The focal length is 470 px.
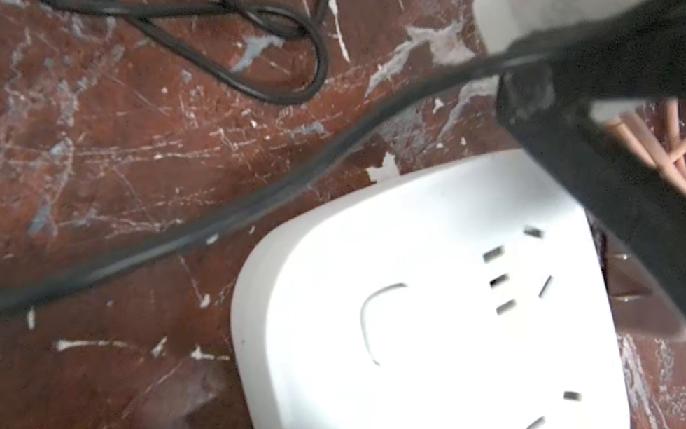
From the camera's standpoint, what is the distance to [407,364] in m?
0.105

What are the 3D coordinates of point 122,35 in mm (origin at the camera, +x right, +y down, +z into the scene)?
(-52, -39, 107)

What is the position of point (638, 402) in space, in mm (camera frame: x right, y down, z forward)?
(111, 67, 193)

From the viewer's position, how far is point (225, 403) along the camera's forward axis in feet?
0.373

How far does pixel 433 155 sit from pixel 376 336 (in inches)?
2.63

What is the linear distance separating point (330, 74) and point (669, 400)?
18.3cm

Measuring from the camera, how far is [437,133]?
151 millimetres

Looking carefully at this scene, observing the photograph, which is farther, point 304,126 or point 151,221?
point 304,126

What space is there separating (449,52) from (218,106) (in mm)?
78

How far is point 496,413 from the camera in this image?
0.116 metres

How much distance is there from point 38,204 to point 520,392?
4.69 inches

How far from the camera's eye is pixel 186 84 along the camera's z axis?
0.113 m

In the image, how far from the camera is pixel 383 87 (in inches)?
5.61

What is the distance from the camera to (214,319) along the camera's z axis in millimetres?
114

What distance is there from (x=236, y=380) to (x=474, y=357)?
2.28 inches

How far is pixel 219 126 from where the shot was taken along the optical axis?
0.384 ft

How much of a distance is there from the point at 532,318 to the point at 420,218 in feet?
0.128

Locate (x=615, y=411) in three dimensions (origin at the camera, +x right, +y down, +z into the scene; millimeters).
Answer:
(72, 50, 134)

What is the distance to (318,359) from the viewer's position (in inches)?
3.73

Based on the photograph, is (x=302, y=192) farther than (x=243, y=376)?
Yes

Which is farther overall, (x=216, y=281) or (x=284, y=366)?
(x=216, y=281)
